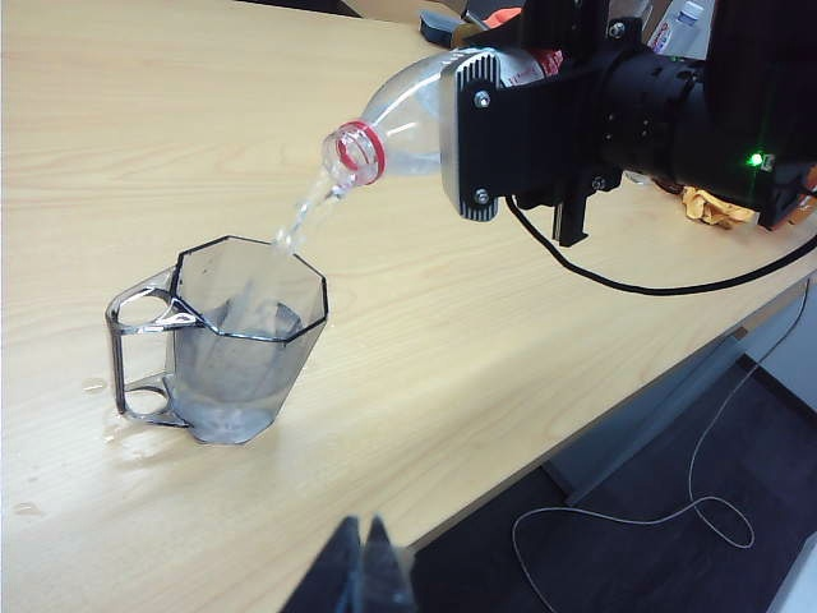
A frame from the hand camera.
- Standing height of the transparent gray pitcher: 103 mm
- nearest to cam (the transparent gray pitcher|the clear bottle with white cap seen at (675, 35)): the transparent gray pitcher
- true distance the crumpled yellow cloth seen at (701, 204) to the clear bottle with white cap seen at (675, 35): 324 mm
